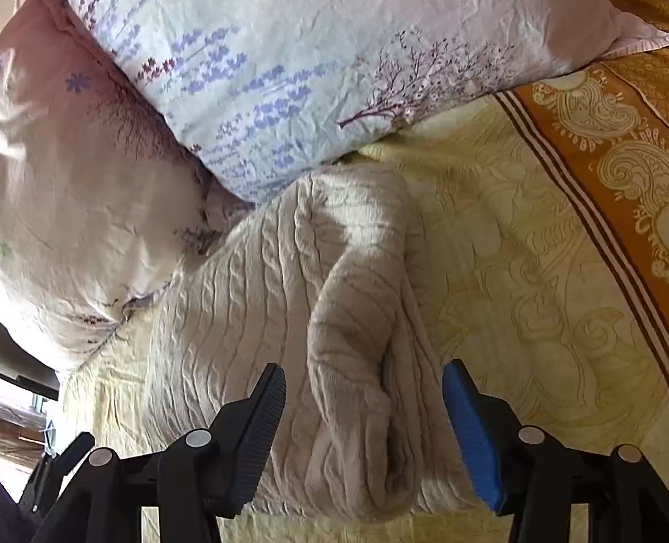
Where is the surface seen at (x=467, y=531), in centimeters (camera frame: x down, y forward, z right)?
(11.5, 11.5, 5.6)

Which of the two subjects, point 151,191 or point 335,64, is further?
point 151,191

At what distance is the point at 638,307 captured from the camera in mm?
116

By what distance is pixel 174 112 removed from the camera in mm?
246

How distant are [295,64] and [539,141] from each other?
0.167m

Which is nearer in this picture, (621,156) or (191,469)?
(191,469)

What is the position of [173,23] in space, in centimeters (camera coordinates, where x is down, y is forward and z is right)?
(-17.1, 17.9, -11.5)

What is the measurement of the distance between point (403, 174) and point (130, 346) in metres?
0.383

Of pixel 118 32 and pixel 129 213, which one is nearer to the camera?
pixel 118 32

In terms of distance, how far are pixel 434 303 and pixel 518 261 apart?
0.052m

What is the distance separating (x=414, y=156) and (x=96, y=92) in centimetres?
29.3

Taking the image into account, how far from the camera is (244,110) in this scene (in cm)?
24.0

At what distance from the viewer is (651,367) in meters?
0.101

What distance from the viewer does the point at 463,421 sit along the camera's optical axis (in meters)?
0.089

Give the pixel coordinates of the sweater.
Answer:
(353, 354)

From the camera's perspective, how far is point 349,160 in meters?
0.285

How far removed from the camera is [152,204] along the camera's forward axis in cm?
30.2

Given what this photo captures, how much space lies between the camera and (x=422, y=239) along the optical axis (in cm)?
21.2
